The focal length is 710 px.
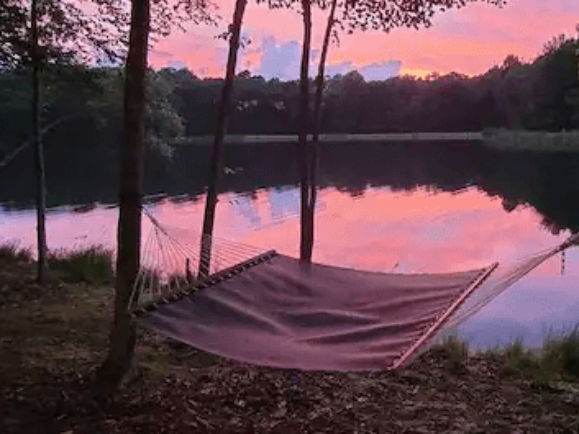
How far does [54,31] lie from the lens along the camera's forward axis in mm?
7286

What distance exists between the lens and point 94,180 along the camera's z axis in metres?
26.3

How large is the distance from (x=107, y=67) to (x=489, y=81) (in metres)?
57.1

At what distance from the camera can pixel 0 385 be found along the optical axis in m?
4.03

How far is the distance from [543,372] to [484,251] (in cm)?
816

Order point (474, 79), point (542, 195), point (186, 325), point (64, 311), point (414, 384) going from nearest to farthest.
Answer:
point (186, 325) → point (414, 384) → point (64, 311) → point (542, 195) → point (474, 79)

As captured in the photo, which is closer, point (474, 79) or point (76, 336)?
point (76, 336)

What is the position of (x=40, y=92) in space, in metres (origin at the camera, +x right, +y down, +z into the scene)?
(-2.46, -1.26, 7.48)

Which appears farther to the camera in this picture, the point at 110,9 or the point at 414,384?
the point at 110,9

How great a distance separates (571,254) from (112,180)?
61.0ft

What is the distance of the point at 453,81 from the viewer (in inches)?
2544

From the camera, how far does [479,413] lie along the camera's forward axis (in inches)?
160

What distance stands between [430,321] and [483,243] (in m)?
11.4

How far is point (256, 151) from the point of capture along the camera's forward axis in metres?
47.3

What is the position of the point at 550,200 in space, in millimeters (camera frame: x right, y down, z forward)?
(7533, -471, 19759)

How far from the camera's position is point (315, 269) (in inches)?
165

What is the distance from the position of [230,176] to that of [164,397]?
2482 cm

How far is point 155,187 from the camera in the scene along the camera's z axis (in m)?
25.2

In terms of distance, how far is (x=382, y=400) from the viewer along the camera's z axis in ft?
14.0

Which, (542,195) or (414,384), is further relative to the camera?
(542,195)

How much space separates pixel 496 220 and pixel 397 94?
5068 centimetres

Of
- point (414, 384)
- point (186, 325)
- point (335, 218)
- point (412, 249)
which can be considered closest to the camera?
point (186, 325)

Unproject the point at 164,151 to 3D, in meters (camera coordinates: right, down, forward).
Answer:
(-1.53, -0.83, 9.14)
